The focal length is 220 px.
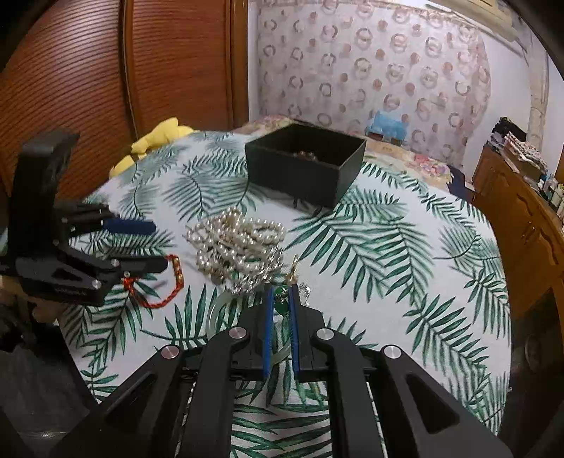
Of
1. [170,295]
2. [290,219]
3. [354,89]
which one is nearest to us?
[170,295]

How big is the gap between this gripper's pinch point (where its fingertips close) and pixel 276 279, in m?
0.06

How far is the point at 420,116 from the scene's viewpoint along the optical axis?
4.663 feet

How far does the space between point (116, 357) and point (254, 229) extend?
0.617 feet

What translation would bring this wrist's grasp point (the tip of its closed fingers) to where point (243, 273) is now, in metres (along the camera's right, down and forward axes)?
(-0.034, -0.005, 0.057)

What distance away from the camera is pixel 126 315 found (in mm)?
152

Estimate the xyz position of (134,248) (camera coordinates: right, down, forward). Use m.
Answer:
(-0.168, 0.012, 0.209)

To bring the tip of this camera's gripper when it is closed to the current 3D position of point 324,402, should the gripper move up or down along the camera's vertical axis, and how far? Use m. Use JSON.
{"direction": "down", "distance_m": 0.073}

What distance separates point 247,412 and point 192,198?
0.833 ft

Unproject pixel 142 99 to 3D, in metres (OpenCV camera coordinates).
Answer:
(-0.638, -0.640, 0.699)

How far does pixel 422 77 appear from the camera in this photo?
3.870 ft

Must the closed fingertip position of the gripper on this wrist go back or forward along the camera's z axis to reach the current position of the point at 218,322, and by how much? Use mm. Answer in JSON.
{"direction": "forward", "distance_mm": 26}

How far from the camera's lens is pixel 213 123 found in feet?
3.88

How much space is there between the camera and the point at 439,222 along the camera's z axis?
0.24 m

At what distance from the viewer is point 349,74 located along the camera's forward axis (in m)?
1.49

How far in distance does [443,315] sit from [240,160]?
35.7cm

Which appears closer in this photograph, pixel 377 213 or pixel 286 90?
pixel 377 213

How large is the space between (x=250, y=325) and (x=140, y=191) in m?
0.32

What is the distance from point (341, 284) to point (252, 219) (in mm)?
120

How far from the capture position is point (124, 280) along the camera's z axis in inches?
6.79

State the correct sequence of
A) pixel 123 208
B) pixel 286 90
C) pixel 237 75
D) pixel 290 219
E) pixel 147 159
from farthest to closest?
pixel 286 90, pixel 237 75, pixel 147 159, pixel 123 208, pixel 290 219

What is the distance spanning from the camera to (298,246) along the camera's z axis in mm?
211

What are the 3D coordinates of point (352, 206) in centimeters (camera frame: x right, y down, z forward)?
(8.8, -3.9, 25.7)

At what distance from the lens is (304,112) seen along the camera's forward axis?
1949mm

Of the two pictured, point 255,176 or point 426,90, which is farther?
point 426,90

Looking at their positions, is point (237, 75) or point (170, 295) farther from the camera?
point (237, 75)

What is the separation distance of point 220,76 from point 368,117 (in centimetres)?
136.6
